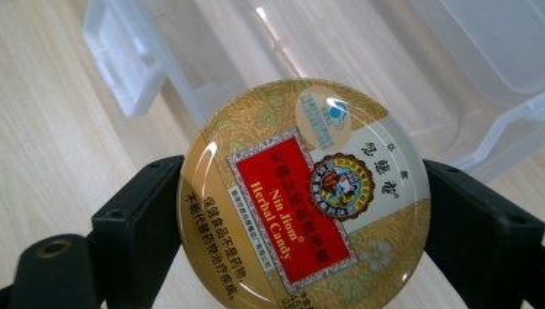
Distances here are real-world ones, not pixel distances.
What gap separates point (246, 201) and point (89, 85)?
0.23 metres

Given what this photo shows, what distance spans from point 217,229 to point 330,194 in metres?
0.03

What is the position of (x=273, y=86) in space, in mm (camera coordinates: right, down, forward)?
(0, -16, 75)

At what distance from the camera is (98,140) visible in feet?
0.77

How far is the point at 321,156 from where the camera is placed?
0.07 m

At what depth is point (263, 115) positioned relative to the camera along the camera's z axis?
0.07 m

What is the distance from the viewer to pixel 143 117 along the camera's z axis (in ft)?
0.79

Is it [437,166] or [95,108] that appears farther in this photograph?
[95,108]

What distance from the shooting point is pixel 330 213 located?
2.91 inches

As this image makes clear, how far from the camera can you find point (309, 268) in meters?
0.07

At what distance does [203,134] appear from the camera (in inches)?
2.94

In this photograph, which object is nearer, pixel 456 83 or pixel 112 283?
pixel 112 283

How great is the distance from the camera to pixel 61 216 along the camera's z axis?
0.726ft

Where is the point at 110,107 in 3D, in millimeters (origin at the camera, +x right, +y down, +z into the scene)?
(-125, -36, 240)

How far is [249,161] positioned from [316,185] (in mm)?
17

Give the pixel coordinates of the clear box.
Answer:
(337, 42)

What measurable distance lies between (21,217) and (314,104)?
24.3 centimetres

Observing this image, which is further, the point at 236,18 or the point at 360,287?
the point at 236,18
